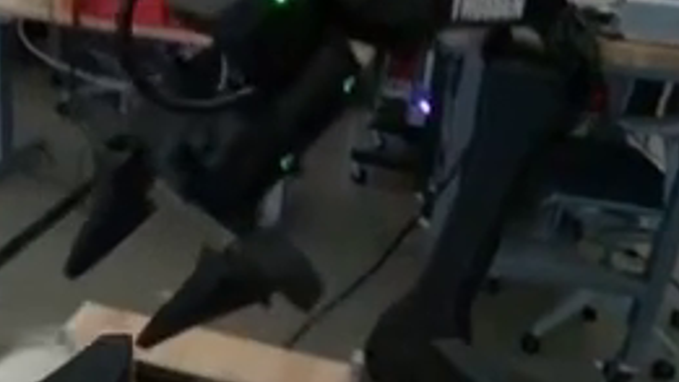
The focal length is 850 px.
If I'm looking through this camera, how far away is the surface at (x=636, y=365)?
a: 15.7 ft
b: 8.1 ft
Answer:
b
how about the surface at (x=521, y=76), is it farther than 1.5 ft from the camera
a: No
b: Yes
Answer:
b
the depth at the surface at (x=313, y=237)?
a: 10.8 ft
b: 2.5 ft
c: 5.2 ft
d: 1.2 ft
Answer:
a
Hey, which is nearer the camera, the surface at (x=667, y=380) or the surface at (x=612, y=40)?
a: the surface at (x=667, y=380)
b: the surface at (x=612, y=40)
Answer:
b
